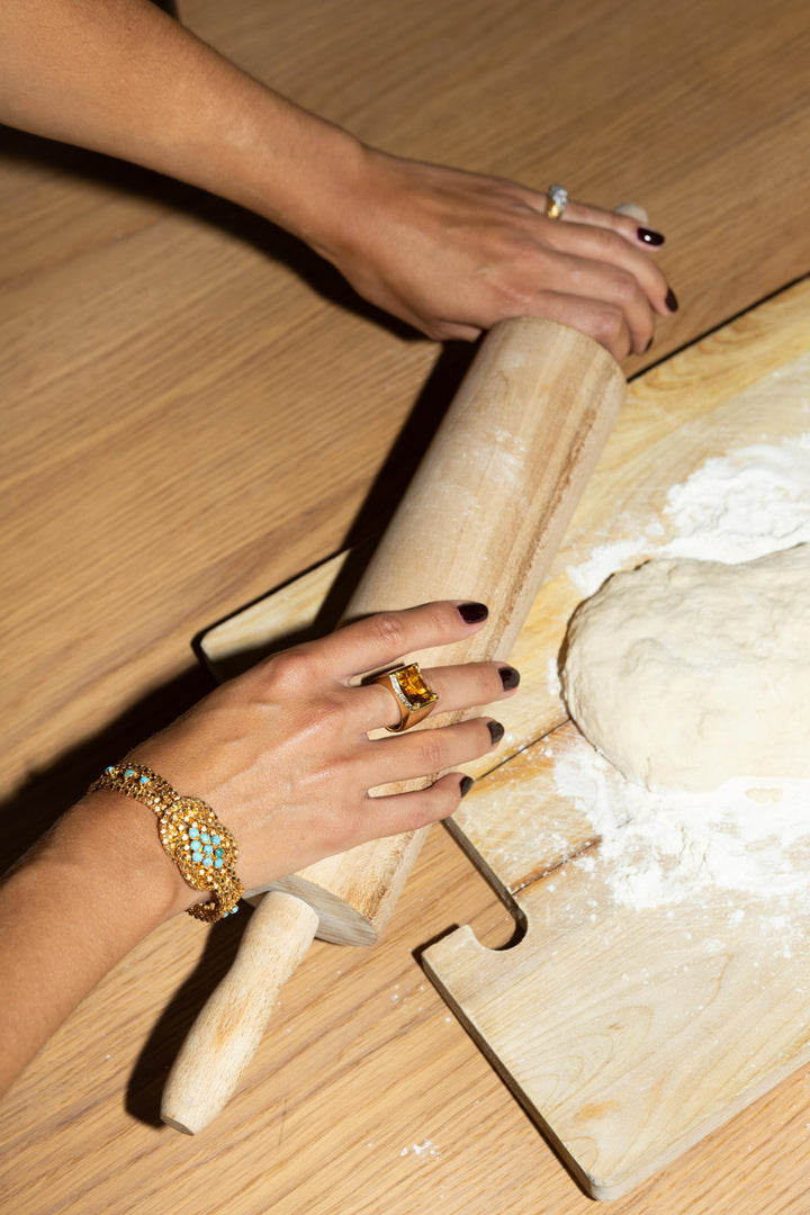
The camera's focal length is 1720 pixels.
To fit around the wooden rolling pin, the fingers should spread 73 millimeters.
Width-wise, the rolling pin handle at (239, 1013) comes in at 24 millimeters.
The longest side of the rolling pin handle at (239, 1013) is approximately 101 millimeters.
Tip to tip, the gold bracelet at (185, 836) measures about 68 millimeters.
